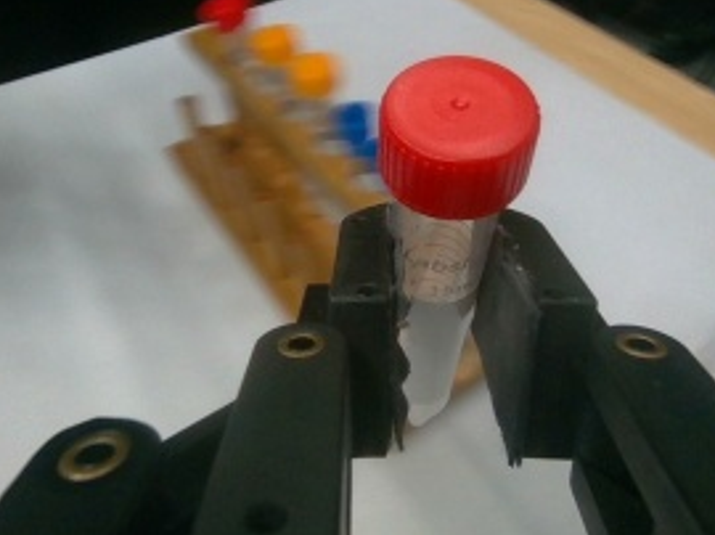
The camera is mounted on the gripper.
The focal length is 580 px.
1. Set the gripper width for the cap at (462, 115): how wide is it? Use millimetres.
16
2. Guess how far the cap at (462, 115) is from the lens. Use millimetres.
60
